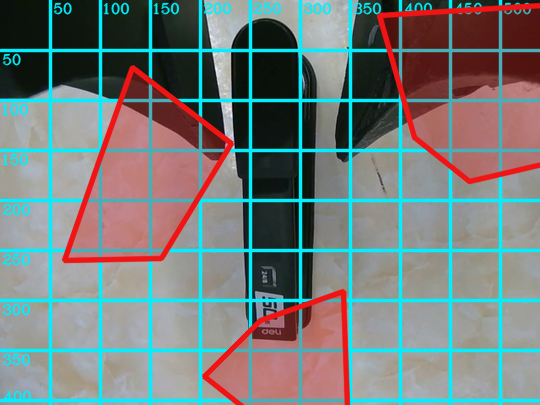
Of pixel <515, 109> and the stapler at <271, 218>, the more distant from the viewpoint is pixel <515, 109>.
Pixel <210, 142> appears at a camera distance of 12 centimeters.
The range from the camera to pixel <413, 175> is 18 centimeters.
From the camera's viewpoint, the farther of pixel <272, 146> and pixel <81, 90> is pixel <81, 90>.
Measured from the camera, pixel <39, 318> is 21 centimeters away.
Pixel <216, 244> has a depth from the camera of 20 centimeters.
